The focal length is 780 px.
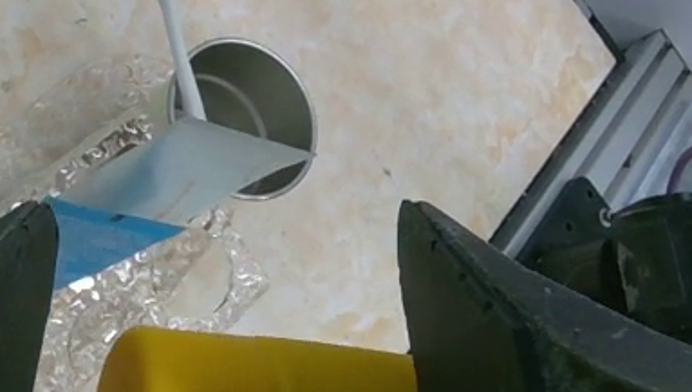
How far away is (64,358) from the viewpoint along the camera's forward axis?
0.36 m

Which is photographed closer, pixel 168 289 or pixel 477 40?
pixel 168 289

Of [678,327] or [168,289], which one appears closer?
[168,289]

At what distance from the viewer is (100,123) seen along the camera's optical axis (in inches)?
15.79

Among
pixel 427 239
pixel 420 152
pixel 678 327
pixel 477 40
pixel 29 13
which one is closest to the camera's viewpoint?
pixel 427 239

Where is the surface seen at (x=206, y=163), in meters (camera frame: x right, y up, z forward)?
(-0.046, 0.011, 0.253)

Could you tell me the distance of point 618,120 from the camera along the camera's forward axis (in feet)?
2.23

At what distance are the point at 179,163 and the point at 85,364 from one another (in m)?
0.17

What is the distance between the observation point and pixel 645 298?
0.46m

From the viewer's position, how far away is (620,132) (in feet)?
2.21

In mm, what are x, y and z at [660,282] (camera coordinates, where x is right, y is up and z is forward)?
(166, -45, 457)

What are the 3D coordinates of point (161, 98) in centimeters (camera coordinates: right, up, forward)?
(-10.2, 5.4, 41.9)

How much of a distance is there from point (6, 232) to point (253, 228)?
0.33 meters

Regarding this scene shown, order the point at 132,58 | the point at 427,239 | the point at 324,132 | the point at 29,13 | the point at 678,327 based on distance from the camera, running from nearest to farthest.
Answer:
the point at 427,239 < the point at 29,13 < the point at 132,58 < the point at 678,327 < the point at 324,132

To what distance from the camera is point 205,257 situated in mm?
423

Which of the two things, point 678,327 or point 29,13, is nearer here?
point 29,13

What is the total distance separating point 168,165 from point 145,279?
0.538 ft

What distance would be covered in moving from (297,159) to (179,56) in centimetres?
8.9

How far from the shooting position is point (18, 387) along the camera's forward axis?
0.12 meters

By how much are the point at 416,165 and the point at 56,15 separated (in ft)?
0.83

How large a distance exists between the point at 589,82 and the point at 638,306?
0.26 metres

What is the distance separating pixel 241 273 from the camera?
43.4 cm

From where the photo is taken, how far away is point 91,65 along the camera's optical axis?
40.4 centimetres
